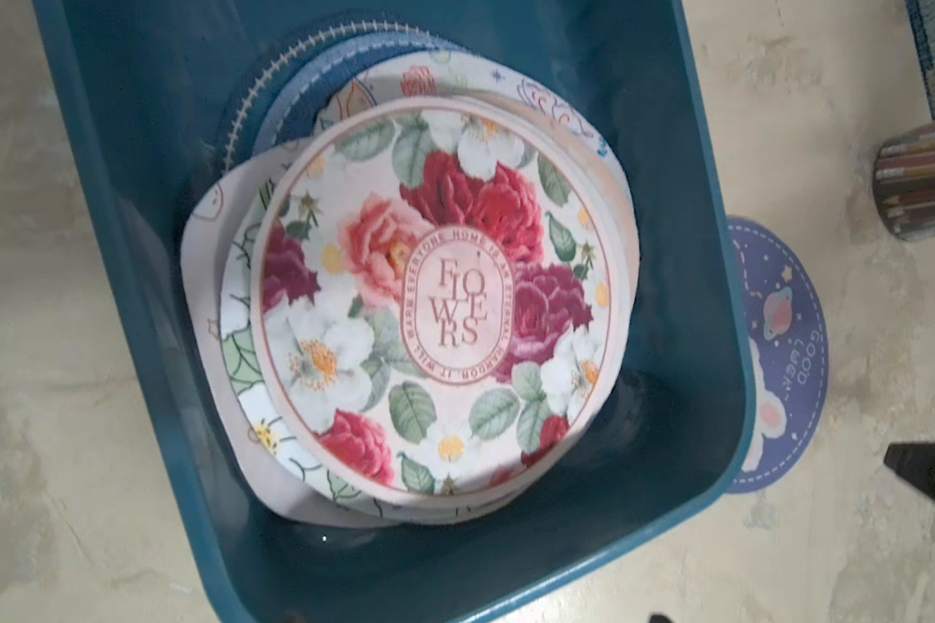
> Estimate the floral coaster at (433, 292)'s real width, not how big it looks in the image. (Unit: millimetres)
174 mm
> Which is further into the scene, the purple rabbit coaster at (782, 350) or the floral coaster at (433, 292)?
the purple rabbit coaster
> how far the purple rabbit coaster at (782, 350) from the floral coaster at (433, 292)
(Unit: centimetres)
25.4 cm
